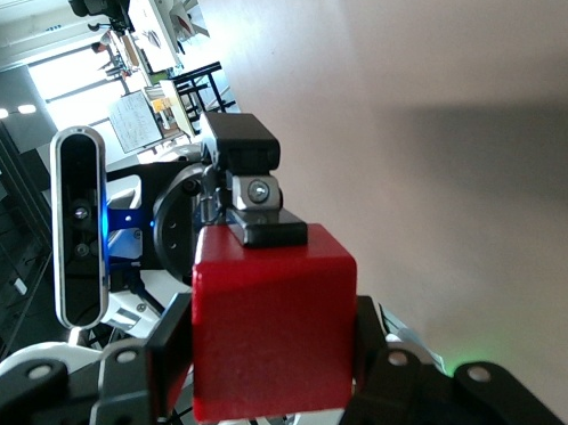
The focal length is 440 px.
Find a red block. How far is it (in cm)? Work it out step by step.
Pixel: (274, 310)
Edges: (193, 323), (354, 323)
Size in pixels = 354 - 193 = 161 px
True size: about 4.9 cm
Depth = focal length * true size / size in pixels = 440 * 4.9 / 161 = 13.4 cm
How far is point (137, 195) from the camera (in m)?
0.28
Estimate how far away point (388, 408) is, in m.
0.09
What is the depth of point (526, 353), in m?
0.49
